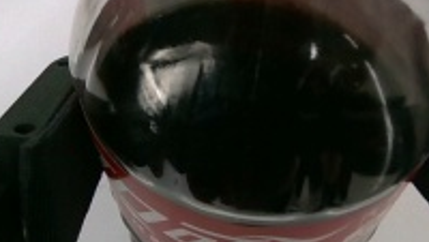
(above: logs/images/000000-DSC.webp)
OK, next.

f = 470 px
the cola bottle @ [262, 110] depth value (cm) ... 6.5
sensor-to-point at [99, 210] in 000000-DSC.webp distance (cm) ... 21.5
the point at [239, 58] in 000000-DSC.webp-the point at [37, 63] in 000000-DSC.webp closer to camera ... point at [239, 58] in 000000-DSC.webp
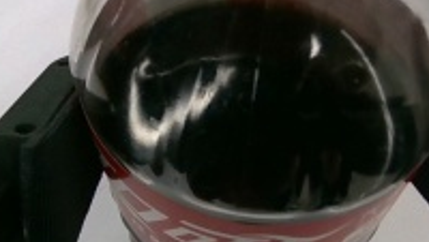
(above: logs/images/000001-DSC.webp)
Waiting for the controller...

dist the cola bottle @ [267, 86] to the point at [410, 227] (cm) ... 18.2
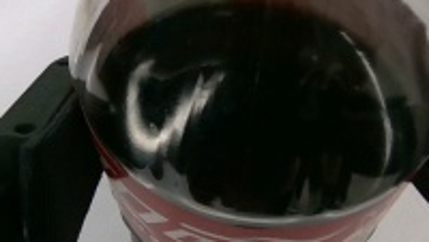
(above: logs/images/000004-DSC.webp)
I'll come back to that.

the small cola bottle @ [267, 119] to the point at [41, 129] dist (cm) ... 3.7
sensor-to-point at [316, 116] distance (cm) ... 6.3
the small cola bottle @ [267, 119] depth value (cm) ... 6.3
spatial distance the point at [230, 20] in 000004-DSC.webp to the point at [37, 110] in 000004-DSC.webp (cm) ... 3.9
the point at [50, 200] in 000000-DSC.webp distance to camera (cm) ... 7.6
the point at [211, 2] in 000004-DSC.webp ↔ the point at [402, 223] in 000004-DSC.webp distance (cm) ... 19.1
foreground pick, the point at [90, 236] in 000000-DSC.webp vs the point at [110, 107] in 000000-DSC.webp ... point at [110, 107] in 000000-DSC.webp
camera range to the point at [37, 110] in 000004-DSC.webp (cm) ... 7.9
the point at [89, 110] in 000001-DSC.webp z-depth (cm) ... 7.9
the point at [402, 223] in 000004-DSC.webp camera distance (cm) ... 22.0
